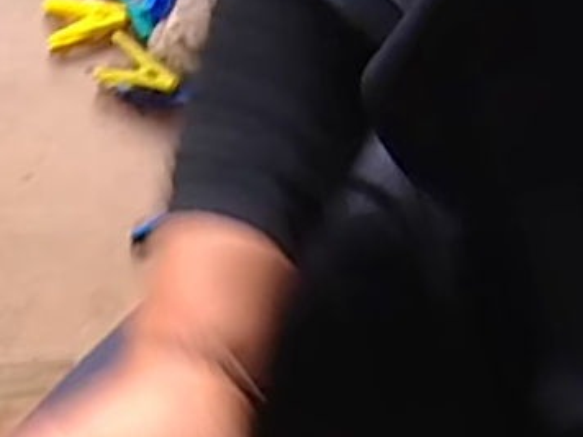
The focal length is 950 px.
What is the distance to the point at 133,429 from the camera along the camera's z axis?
0.285 m

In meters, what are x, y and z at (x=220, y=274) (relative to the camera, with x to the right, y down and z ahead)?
(-0.025, 0.019, 0.322)

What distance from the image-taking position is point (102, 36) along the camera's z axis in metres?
0.643

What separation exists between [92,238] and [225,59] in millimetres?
287

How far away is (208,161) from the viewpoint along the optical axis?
34.5 centimetres

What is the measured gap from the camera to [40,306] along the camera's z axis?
590 millimetres

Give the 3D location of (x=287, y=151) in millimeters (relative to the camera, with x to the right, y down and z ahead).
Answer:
(-3, -24, 341)

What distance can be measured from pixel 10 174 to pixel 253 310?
0.341 meters

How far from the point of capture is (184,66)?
0.623 meters

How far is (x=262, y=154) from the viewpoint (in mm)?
341

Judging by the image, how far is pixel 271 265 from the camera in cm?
32.9

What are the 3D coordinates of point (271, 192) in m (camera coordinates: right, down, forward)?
(-0.008, -0.009, 0.339)

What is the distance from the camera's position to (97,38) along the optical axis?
2.110ft

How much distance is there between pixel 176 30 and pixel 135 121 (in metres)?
0.066

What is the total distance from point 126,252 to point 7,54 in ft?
0.536

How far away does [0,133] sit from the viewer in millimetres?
619

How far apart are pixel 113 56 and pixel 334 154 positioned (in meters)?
0.338
